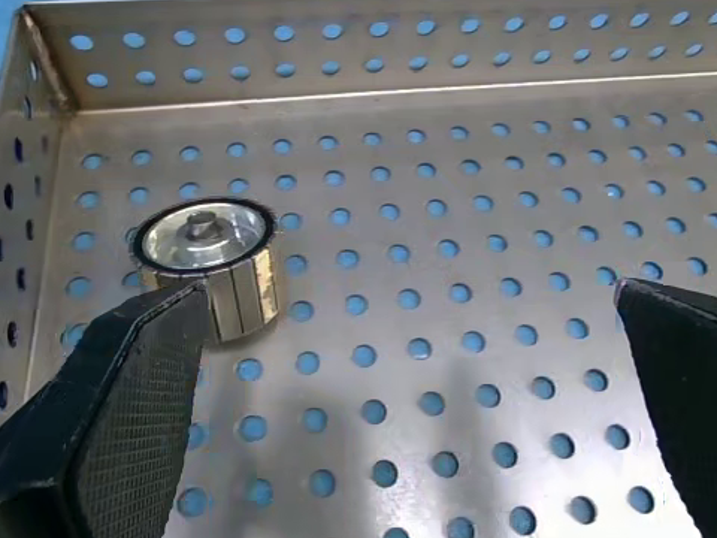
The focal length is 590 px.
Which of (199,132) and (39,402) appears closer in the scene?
(39,402)

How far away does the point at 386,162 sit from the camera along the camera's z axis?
0.193m

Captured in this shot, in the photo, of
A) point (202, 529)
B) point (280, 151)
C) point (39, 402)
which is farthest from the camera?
point (280, 151)

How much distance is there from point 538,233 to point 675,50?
0.100 meters

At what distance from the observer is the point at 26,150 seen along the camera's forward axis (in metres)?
0.156

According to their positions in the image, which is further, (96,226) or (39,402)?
(96,226)

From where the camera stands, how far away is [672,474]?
87 mm

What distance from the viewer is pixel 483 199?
190 millimetres

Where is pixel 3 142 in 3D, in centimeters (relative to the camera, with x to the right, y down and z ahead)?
(-8.7, -3.1, 14.1)

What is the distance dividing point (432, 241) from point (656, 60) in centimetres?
12.1

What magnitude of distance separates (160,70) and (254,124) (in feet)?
0.114

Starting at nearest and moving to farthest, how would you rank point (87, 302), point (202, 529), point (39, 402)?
point (39, 402) → point (202, 529) → point (87, 302)

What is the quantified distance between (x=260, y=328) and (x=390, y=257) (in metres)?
0.043

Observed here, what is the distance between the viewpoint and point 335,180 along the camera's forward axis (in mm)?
190

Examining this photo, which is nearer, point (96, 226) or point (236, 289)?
point (236, 289)

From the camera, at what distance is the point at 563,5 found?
19.3 cm

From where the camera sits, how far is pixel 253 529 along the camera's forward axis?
0.134 metres

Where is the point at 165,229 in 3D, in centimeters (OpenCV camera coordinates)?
(-5.0, -1.0, 15.2)

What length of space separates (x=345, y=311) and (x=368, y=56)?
90 mm

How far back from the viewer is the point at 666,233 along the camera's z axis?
0.616 feet

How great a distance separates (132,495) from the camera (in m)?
0.068

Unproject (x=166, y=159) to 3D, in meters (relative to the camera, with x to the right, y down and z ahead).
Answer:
(-0.062, -0.035, 0.187)

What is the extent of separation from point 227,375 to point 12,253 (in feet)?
0.200
